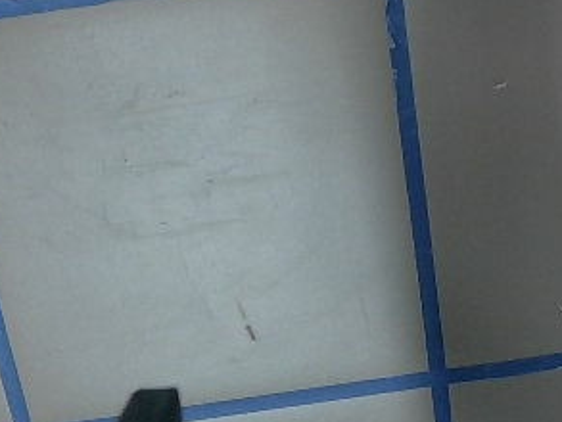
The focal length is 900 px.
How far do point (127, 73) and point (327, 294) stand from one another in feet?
0.518

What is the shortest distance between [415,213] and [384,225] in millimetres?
18

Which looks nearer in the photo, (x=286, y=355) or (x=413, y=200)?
(x=413, y=200)

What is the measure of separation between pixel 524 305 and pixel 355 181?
11.9 cm

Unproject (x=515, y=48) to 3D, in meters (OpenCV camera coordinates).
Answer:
(0.120, -0.083, 0.450)

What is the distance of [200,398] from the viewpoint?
1.706ft

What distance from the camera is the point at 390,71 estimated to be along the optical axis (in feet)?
1.503

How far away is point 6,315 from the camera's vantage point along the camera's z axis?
0.511m

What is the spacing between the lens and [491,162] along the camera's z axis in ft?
1.538

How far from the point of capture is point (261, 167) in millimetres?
477

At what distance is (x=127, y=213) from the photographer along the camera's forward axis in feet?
1.605

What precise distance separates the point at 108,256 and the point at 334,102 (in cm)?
14.8

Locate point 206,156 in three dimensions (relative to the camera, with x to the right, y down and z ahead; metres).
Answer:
(-0.039, -0.029, 0.477)

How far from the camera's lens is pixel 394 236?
0.485m

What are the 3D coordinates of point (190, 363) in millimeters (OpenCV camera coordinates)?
(-50, 85, 514)

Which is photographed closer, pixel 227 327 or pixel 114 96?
pixel 114 96

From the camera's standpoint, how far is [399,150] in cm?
47.0

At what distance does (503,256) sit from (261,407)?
16.2 centimetres

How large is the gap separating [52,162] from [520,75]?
247 mm

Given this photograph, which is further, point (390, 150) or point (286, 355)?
point (286, 355)

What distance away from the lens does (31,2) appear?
45.9 cm
